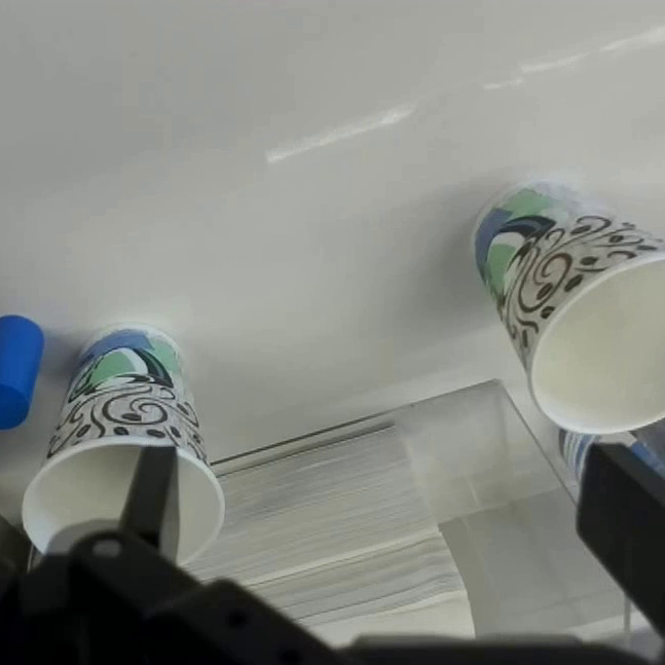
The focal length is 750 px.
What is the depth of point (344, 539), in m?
0.40
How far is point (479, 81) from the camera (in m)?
0.35
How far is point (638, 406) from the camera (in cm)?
33.8
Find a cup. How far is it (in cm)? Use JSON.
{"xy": [619, 306], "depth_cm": 36.6}
